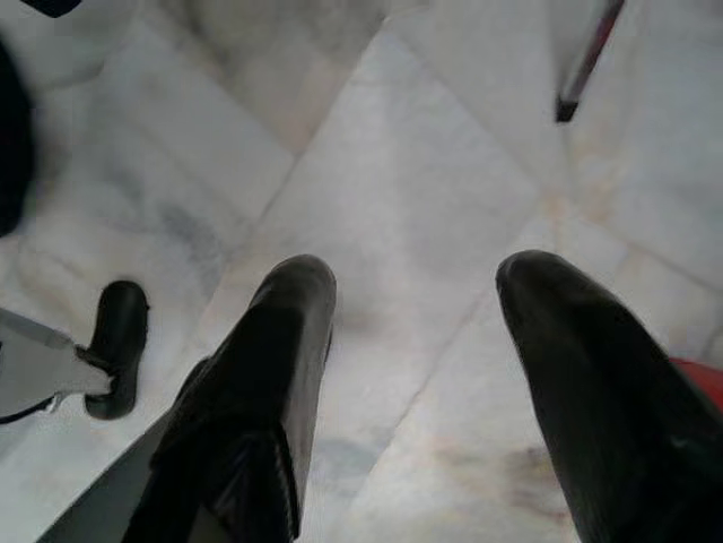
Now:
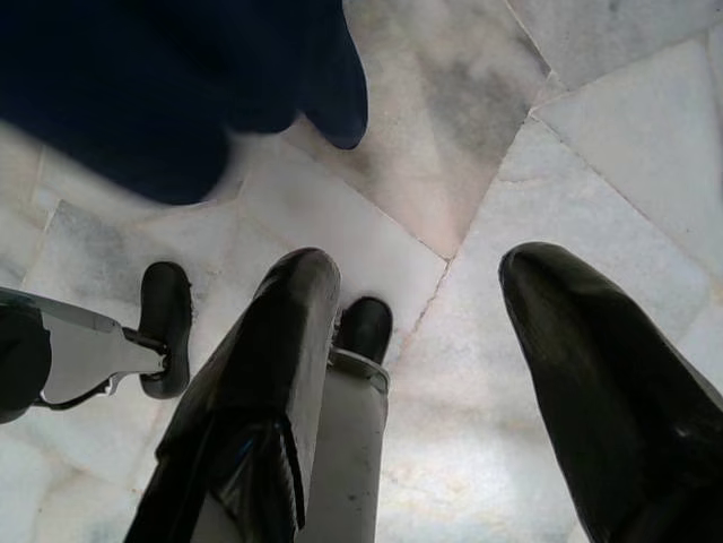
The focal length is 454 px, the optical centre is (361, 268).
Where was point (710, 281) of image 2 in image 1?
[541, 194]
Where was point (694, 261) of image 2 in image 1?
[528, 174]
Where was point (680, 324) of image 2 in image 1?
[513, 233]
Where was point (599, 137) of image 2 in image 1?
[446, 49]
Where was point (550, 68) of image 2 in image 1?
out of view
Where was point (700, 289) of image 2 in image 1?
[533, 201]
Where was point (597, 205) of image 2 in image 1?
[441, 113]
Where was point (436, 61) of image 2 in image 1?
out of view
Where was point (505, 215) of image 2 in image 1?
[355, 117]
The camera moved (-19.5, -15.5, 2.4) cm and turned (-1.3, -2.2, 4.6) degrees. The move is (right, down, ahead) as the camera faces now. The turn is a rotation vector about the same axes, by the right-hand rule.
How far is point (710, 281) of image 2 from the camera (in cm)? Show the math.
Match in image 1: (541, 194)
Lens distortion: small
Without the rotation = (541, 194) rotated by (1.3, 2.2, -4.6) degrees = (555, 167)
Disparity in x = 555 - 710 = -155 px
Pixels from centre = 555 - 361 = 194 px
Depth = (focal length × move right - pixels from centre × move ahead) / disparity = (454 × (-19.5) - 194 × 2.4) / (-155) = (-8853 - 465.6) / (-155) = -9318.6 / (-155) = 60.1 cm
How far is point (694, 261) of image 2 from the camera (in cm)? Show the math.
Match in image 1: (528, 174)
Lens distortion: small
Without the rotation = (528, 174) rotated by (1.3, 2.2, -4.6) degrees = (540, 148)
Disparity in x = 540 - 694 = -154 px
Pixels from centre = 540 - 361 = 179 px
Depth = (focal length × move right - pixels from centre × move ahead) / disparity = (454 × (-19.5) - 179 × 2.4) / (-154) = (-8853 - 429.6) / (-154) = -9282.6 / (-154) = 60.3 cm
